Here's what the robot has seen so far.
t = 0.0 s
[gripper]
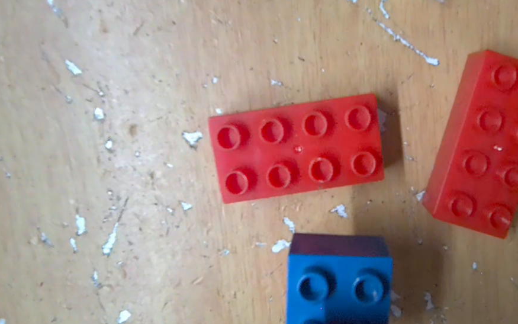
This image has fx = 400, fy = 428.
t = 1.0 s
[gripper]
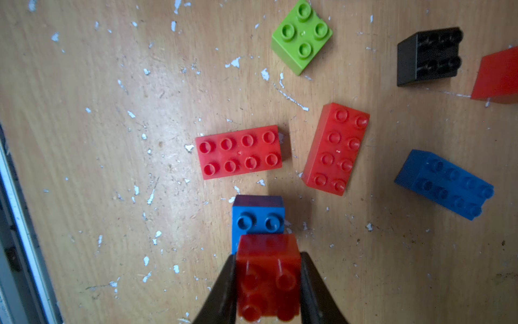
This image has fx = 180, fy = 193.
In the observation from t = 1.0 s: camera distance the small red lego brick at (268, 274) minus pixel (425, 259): -10.0 centimetres
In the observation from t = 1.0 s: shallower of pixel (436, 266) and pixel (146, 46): pixel (146, 46)
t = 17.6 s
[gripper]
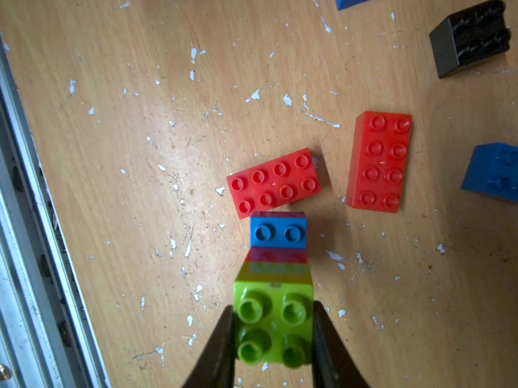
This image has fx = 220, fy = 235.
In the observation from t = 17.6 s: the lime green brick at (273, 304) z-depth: 8.0 centimetres
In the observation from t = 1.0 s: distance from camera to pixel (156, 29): 14.1 centimetres
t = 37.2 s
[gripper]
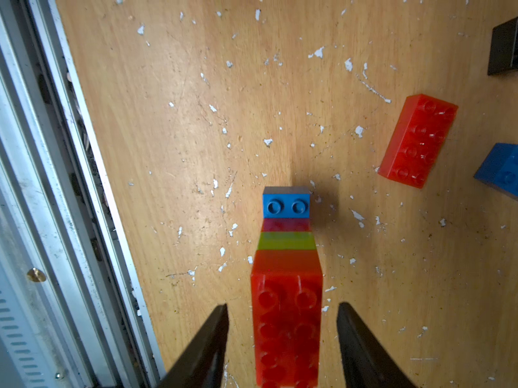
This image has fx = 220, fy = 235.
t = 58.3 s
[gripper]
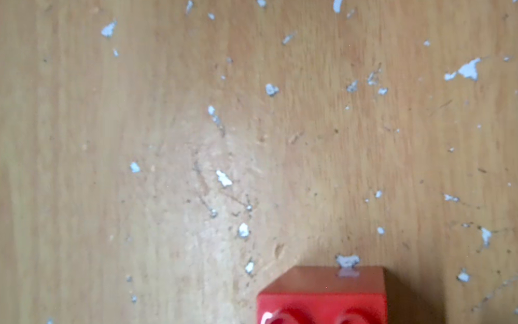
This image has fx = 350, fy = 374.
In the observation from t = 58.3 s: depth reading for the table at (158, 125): 14.4 centimetres
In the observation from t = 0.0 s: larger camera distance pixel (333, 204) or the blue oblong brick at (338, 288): pixel (333, 204)
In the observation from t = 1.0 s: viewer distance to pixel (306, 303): 7.0 centimetres
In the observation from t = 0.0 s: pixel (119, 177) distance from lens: 18.3 centimetres
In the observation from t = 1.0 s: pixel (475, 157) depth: 16.1 centimetres
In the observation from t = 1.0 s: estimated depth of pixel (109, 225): 16.8 centimetres
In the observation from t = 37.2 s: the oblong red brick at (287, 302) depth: 9.2 centimetres
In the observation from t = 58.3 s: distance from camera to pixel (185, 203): 13.7 centimetres
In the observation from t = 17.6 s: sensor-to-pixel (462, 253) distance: 16.1 centimetres
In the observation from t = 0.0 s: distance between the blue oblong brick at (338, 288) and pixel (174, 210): 9.0 centimetres
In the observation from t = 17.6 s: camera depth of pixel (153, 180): 18.8 centimetres
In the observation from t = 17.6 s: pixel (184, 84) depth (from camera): 17.7 centimetres
